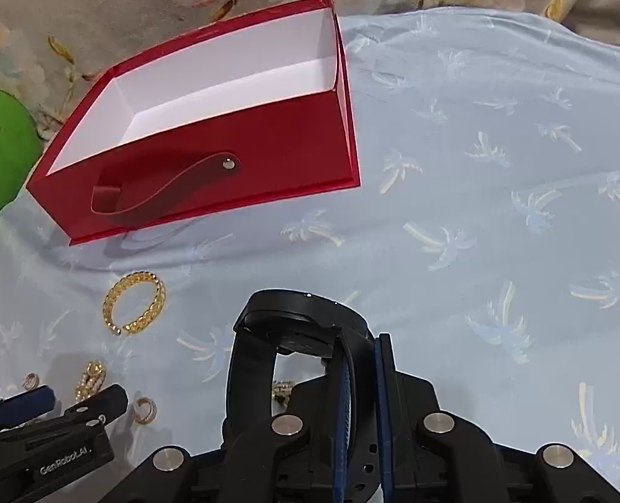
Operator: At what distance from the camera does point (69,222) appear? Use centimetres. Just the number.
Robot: 35.2
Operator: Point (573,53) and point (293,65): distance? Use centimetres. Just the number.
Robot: 38.2
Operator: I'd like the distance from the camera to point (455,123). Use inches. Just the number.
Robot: 13.8
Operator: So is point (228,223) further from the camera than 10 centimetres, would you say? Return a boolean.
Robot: True
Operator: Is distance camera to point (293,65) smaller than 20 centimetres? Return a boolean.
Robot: False
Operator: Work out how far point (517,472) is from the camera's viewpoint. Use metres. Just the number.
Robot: 0.058
